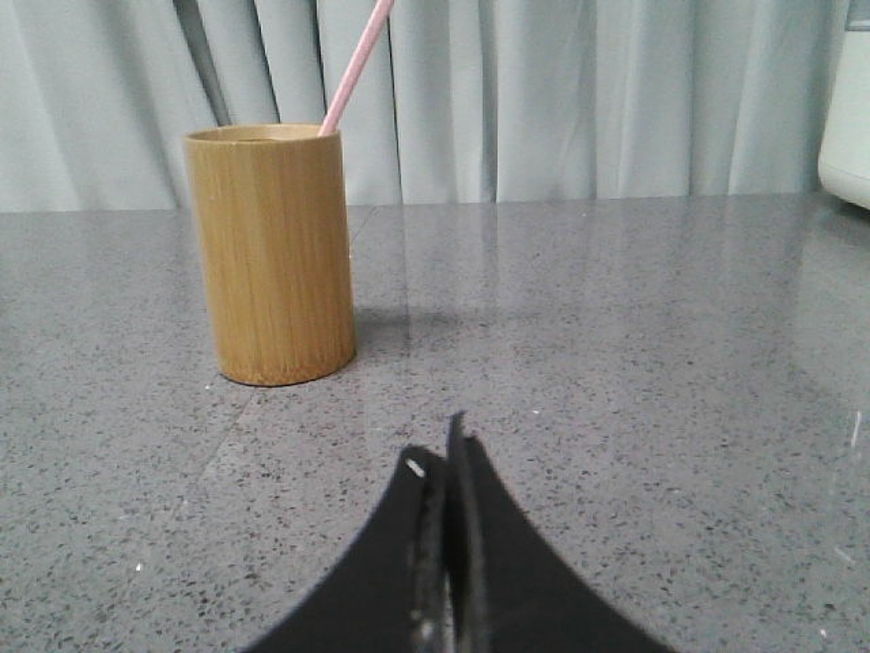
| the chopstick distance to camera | 339 mm |
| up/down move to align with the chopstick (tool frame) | up by 69 mm |
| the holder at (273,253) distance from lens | 339 mm |
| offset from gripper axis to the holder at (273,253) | left by 84 mm; down by 21 mm |
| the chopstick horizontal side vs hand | left |
